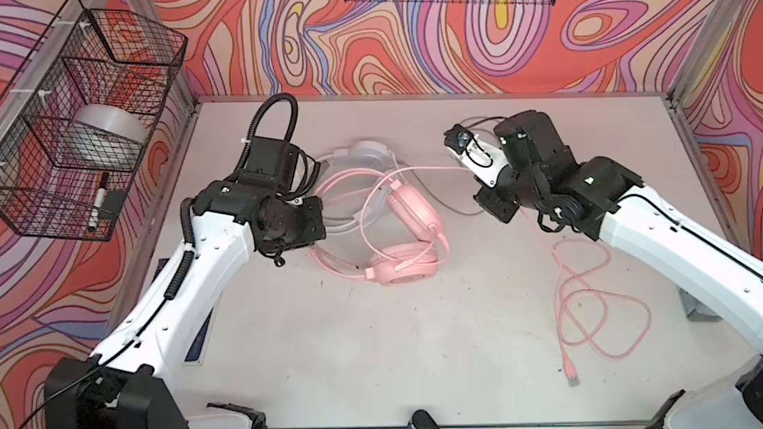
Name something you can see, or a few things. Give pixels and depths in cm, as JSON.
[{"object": "white tape roll", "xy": [95, 134], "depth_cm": 71.1}]
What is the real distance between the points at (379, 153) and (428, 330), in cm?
34.7
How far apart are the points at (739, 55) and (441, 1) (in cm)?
63.3
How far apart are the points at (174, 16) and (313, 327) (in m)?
0.714
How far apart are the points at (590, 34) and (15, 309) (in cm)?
117.0
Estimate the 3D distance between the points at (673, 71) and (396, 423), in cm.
101.3
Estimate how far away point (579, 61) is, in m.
1.212
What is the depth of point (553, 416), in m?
0.800
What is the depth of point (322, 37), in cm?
115.5
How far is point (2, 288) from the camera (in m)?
0.700
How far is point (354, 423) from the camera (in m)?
0.786
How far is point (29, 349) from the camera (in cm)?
74.2
